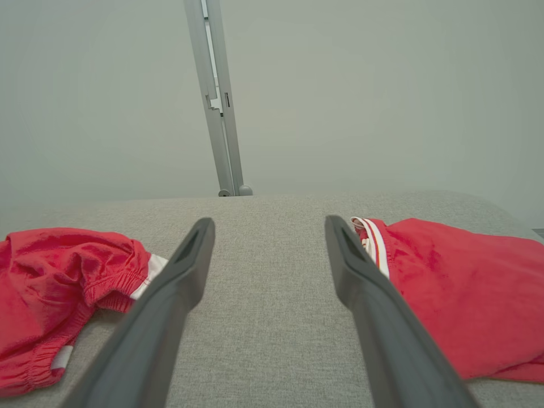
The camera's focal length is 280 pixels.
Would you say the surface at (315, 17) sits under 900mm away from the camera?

yes

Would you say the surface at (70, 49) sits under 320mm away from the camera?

no

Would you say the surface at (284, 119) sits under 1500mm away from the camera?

yes

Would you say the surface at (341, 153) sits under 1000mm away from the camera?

yes

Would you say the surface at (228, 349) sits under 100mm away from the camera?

no

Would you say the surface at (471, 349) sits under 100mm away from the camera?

no

